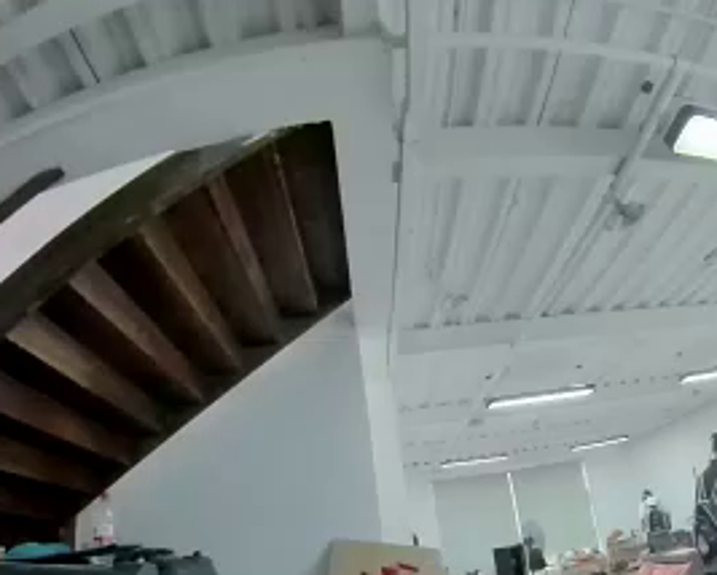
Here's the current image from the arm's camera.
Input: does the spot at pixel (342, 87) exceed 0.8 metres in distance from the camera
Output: Yes.
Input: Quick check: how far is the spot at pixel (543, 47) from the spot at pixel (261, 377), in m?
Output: Approx. 1.99 metres.
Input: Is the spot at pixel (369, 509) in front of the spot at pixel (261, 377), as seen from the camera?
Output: Yes.
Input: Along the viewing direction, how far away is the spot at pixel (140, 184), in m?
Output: Approx. 1.27 metres.
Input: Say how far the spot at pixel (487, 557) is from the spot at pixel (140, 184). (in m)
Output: Approx. 6.04 metres.
